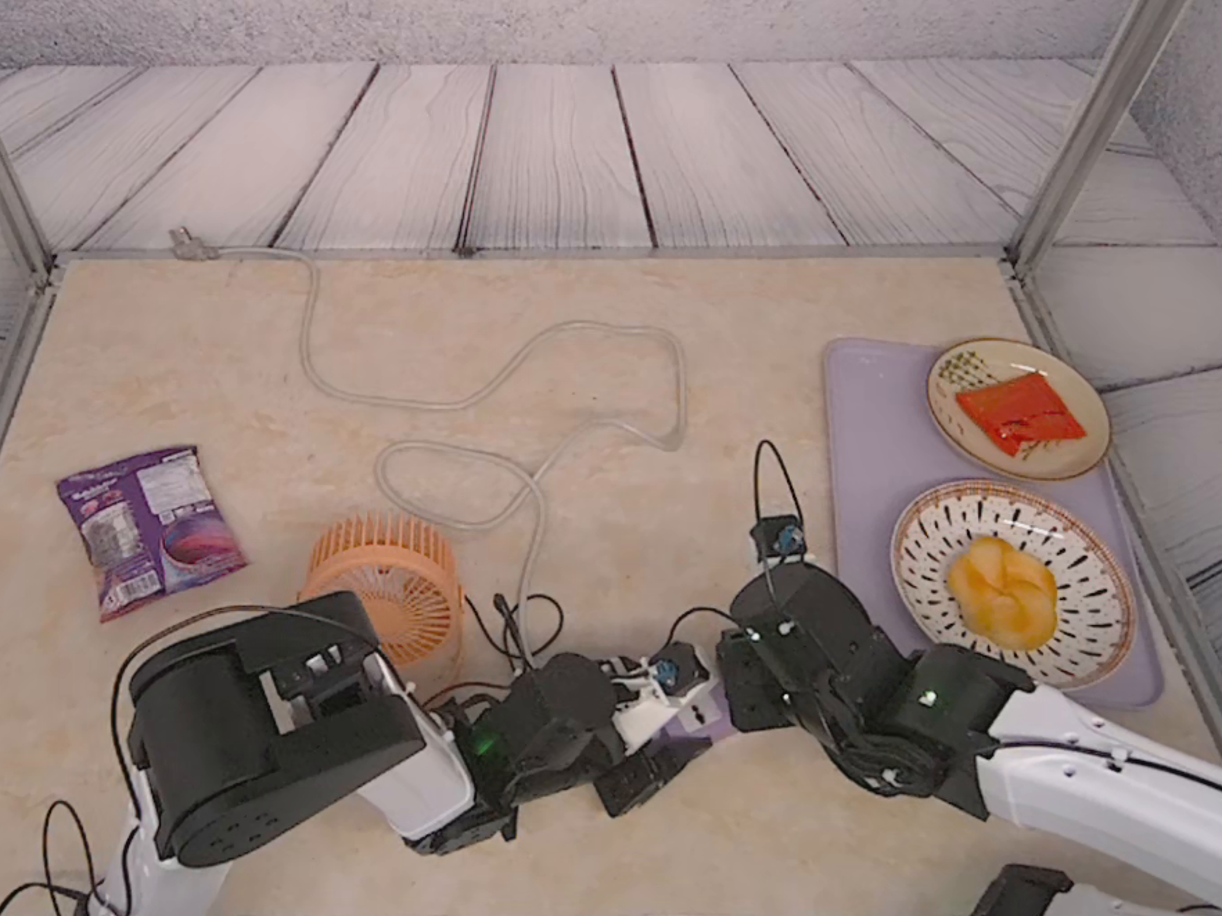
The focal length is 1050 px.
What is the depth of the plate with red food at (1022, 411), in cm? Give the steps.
Edge pixels: (933, 411), (1110, 411)
Real size ≈ 17.5 cm
Size in pixels = 1110 − 933 = 177 px
Depth = focal length × real size ÷ size in pixels = 1050 × 17.5 ÷ 177 = 103.8 cm
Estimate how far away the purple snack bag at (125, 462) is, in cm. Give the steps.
Edge pixels: (56, 480), (194, 444)
Real size ≈ 13.4 cm
Size in pixels = √((194 − 56)² + (480 − 444)²) = 143 px
Depth = focal length × real size ÷ size in pixels = 1050 × 13.4 ÷ 143 = 98.4 cm
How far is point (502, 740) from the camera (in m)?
0.71
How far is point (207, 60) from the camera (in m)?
1.08
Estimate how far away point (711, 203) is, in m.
1.22
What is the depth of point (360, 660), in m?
0.56
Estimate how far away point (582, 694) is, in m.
0.71
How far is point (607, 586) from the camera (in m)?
0.96
